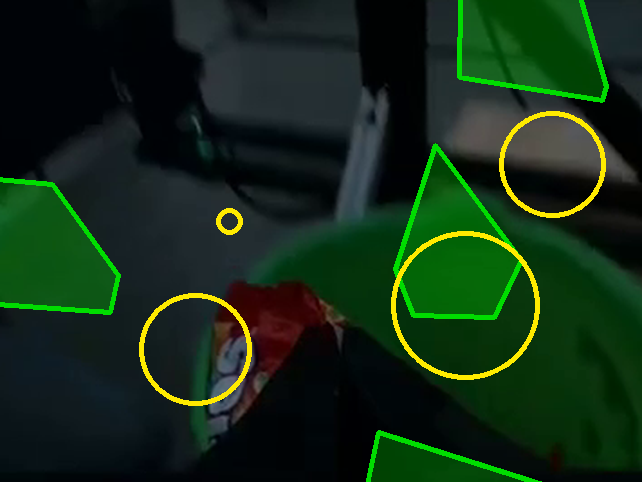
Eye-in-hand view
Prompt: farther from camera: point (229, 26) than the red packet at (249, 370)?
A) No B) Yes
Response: B

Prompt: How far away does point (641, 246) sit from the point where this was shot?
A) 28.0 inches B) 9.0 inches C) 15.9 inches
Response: C

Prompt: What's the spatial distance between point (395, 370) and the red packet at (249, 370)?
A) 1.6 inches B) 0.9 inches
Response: A

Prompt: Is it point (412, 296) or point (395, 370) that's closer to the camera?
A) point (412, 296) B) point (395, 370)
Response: B

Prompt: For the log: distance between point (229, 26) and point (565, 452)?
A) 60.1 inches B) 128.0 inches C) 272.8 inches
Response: B

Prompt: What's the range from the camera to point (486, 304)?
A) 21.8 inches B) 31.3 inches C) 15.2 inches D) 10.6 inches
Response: D

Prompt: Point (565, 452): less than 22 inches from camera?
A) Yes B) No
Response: A

